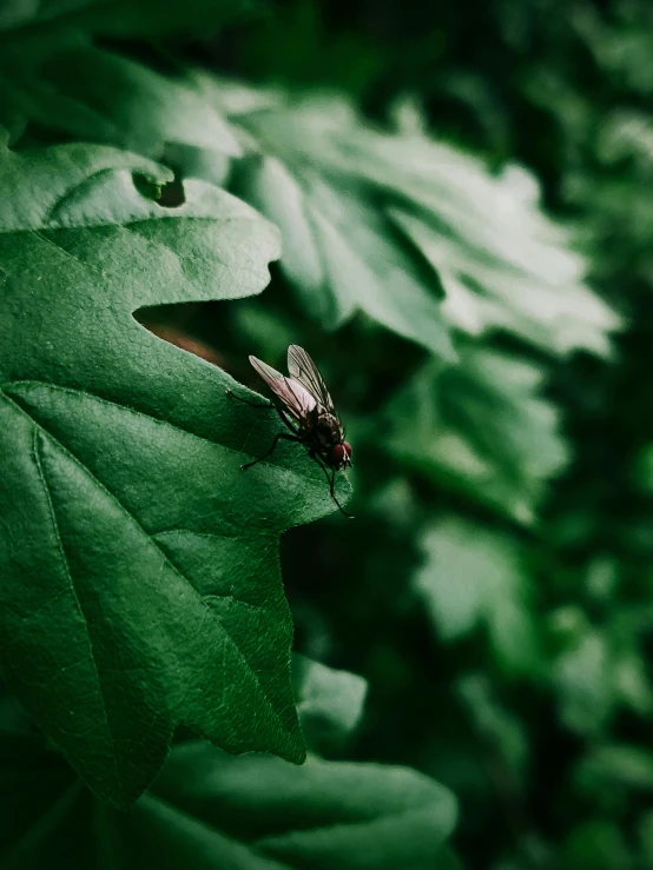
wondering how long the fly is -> 10 millimetres
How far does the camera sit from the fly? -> 71 millimetres
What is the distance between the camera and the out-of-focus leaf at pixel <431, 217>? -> 93 millimetres
